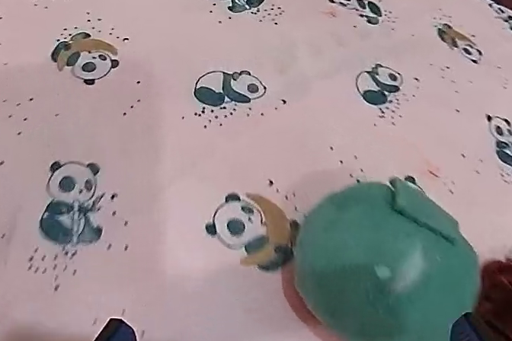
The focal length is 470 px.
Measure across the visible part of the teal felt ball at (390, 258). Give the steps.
True size: about 5.9 cm
Edges: (341, 338), (428, 198)
Size in the image = sqrt((428 - 341)^2 + (338 - 198)^2) = 165 px
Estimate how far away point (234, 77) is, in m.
0.216
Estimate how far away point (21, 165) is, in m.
0.166
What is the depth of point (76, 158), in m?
0.175
